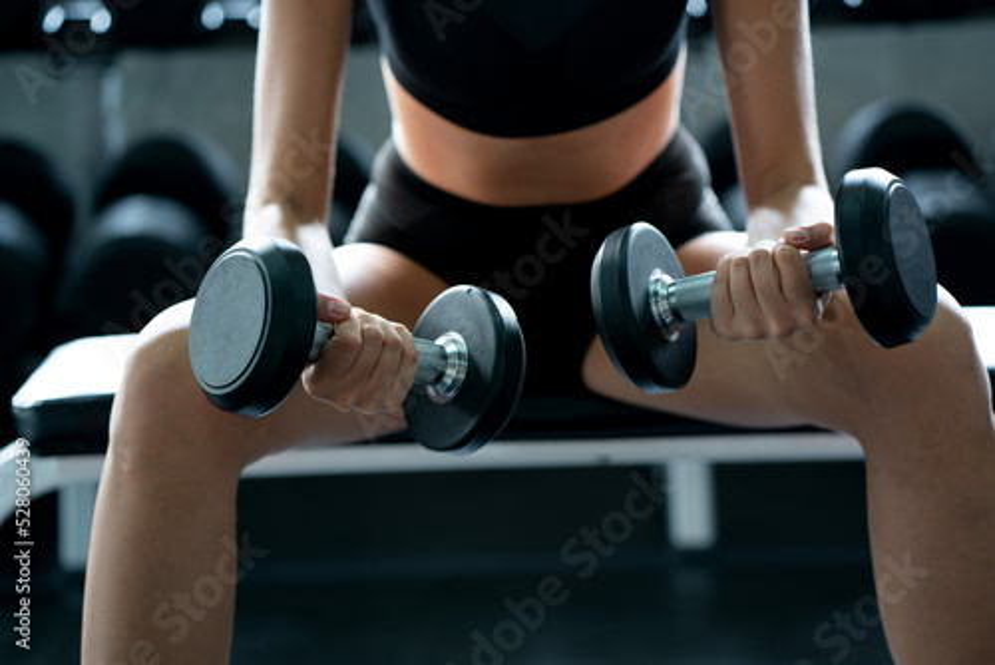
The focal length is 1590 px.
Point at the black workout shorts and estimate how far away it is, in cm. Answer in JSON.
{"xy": [534, 245], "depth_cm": 146.0}
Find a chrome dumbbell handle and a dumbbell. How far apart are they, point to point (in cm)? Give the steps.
Chrome dumbbell handle: pixel (699, 291), depth: about 113.3 cm
Dumbbell: pixel (289, 335), depth: about 104.5 cm
Offset across the image: about 28.2 cm
Depth offset = 113.3 - 104.5 = 8.8 cm
Straight-line distance = sqrt(offset across the image^2 + depth offset^2) = sqrt(28.2^2 + 8.8^2) = 29.5 cm
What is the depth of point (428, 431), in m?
1.185
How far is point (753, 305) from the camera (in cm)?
109.7
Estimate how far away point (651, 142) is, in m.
1.487
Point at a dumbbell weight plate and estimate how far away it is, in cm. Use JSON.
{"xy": [884, 257], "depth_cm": 103.5}
